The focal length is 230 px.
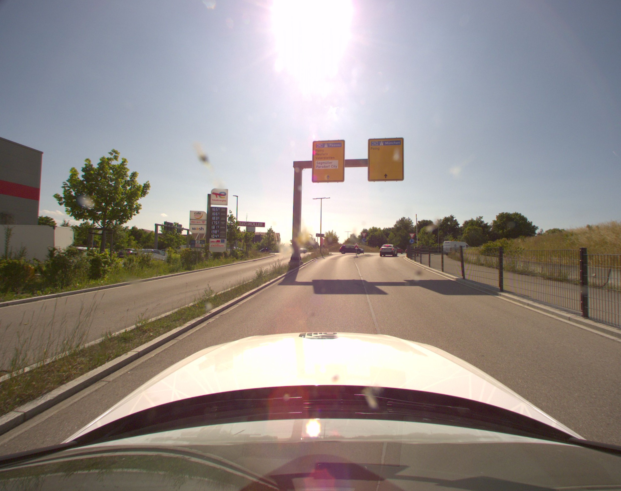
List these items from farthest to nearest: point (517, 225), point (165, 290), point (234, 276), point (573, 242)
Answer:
1. point (517, 225)
2. point (573, 242)
3. point (234, 276)
4. point (165, 290)

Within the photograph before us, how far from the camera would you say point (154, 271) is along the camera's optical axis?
11.2 m

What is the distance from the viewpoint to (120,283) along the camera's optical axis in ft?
26.4

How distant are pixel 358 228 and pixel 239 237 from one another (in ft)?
45.6

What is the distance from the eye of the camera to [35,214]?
62.6ft

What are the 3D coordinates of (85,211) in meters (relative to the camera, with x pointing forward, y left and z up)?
(9.70, 9.56, 1.35)

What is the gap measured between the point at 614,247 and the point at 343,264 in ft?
46.8

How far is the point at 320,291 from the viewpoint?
24.8 ft

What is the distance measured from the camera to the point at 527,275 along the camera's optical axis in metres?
11.8

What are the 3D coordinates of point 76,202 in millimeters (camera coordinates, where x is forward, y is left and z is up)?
(9485, 9718, 1687)

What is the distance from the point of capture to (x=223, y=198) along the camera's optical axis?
64.8 ft

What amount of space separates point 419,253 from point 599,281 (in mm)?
9136

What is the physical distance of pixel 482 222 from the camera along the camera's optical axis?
7368 centimetres

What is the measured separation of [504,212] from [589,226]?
209ft

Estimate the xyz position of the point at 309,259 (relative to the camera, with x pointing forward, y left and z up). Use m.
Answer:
(20.80, 0.50, -1.35)

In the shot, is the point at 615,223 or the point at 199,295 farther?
the point at 615,223

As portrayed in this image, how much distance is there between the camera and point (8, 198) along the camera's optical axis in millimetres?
17441

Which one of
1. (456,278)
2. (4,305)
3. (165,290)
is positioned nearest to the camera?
(4,305)

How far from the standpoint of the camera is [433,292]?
7.12 meters

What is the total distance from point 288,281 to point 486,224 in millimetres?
86918

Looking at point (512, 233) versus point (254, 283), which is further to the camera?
point (512, 233)

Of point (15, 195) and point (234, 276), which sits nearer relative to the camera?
point (234, 276)

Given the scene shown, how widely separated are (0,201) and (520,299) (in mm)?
30759
